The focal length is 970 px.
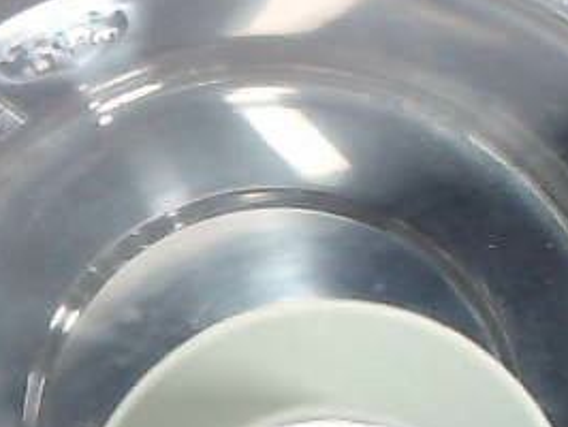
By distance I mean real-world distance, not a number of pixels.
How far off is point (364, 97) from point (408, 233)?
4.3 cm

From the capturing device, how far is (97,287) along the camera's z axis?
0.264 meters

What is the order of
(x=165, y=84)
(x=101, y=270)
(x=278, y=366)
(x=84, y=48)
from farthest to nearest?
(x=101, y=270) > (x=165, y=84) > (x=84, y=48) > (x=278, y=366)

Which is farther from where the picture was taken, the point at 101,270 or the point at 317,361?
the point at 101,270

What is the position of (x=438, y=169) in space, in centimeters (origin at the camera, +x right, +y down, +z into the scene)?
(4.1, -1.2, 25.9)

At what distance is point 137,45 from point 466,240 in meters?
0.105

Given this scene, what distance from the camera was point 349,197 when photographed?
266 millimetres

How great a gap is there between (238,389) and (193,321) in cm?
14.3

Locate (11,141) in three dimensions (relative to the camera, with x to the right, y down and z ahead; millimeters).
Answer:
(-60, -15, 220)

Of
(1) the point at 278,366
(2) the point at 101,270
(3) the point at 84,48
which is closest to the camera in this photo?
(1) the point at 278,366

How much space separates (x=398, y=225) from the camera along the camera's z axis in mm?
267

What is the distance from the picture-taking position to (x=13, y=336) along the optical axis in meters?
0.254

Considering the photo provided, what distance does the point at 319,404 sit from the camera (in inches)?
4.73

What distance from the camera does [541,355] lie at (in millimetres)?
263

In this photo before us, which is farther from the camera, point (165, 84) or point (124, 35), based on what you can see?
point (165, 84)

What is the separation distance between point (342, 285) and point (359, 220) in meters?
0.018

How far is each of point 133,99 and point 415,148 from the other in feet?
0.244

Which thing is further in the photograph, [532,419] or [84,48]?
[84,48]

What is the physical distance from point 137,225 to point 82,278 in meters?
0.020

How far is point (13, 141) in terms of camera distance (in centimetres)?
22.1

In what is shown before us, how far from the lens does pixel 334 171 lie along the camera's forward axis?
0.861 ft

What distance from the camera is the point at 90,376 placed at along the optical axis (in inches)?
10.43

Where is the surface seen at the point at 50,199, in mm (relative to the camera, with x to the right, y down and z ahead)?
(-57, -3, 243)
